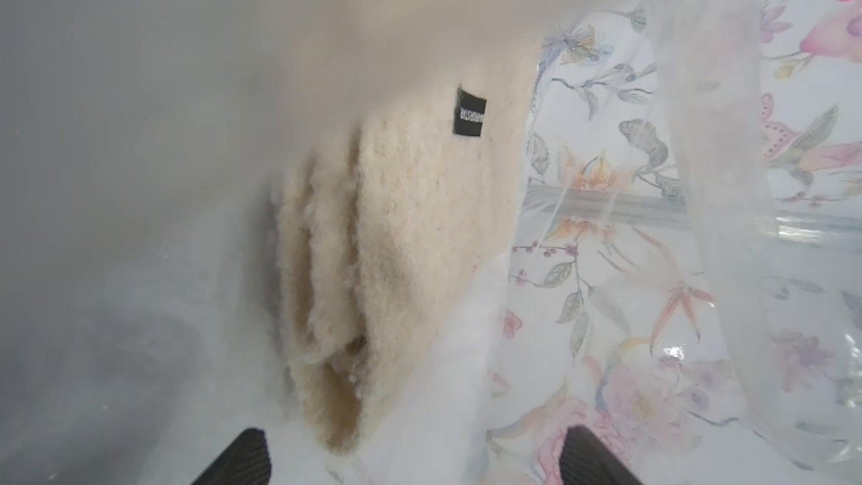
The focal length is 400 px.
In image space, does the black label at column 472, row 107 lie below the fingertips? no
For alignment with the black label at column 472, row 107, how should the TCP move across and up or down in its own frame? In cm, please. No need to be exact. right: 3 and up: 5
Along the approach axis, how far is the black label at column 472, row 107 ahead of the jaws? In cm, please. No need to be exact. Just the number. 14
